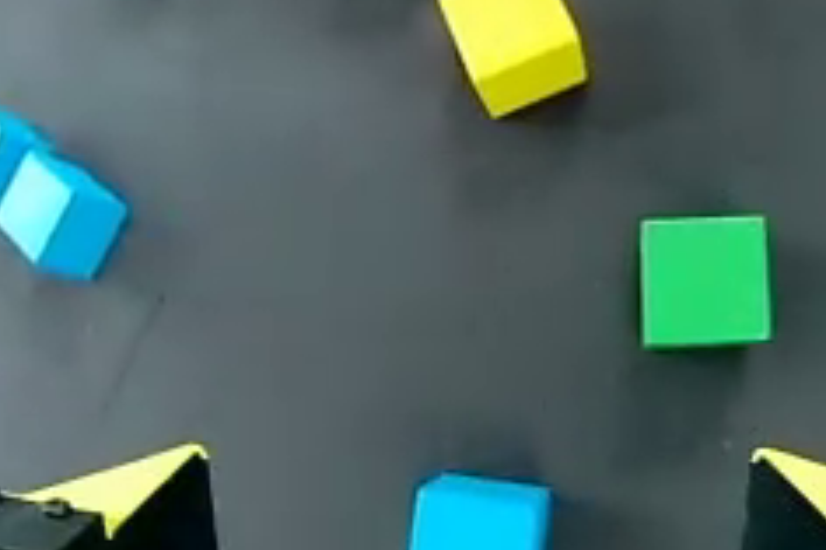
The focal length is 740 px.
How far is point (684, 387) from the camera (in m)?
0.192
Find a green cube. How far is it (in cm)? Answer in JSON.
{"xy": [701, 264], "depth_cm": 17.0}
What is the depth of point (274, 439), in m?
0.211
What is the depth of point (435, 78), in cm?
22.7
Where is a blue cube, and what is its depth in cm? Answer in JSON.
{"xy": [477, 527], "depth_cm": 16.6}
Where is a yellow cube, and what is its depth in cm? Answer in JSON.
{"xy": [505, 15], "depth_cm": 19.5}
